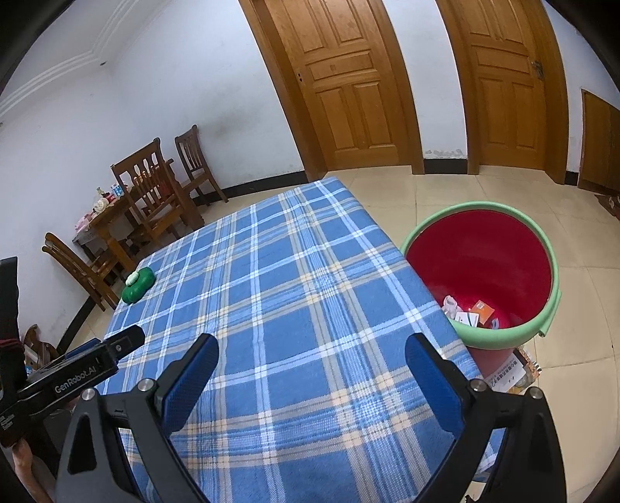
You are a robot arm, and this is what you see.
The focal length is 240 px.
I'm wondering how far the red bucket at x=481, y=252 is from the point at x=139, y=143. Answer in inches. 134.9 in.
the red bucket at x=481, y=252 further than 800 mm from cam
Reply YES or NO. NO.
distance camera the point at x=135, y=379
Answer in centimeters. 24.4 cm.
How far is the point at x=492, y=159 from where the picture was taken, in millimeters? 1369 mm.
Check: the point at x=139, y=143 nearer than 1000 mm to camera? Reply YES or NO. NO.
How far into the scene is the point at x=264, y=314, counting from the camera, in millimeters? 265 mm.
